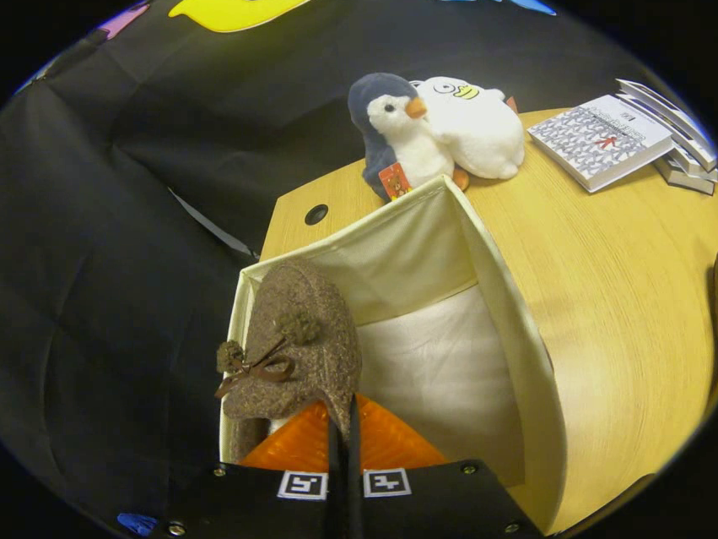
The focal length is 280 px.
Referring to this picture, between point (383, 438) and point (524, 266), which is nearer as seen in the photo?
point (383, 438)

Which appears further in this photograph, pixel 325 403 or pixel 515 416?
pixel 515 416

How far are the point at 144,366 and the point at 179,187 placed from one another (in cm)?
60.5

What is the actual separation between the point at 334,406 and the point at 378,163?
12.24 inches

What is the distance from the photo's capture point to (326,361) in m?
0.132

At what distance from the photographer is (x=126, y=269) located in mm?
529

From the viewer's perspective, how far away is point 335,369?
0.129 meters

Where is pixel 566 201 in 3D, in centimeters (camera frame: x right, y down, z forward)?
(27.7, -11.0, 28.2)

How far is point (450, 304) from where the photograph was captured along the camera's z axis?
0.289 metres

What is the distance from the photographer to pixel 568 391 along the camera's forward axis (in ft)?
0.611

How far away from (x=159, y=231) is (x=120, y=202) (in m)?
0.163

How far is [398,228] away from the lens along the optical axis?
0.198 m

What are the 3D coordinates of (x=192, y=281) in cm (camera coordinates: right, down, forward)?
(-48.8, 3.3, 71.2)

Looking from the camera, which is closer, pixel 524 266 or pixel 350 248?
pixel 350 248

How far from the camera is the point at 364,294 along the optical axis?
27.0 cm

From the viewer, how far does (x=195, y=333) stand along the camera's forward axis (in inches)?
26.73

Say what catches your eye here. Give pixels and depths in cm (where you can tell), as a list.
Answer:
- grey-and-white plush penguin [391, 131]: 29.3 cm
- light wooden table [622, 270]
- open cream fabric storage box [514, 329]
- white plush toy [475, 127]: 28.6 cm

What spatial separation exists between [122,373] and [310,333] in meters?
0.675
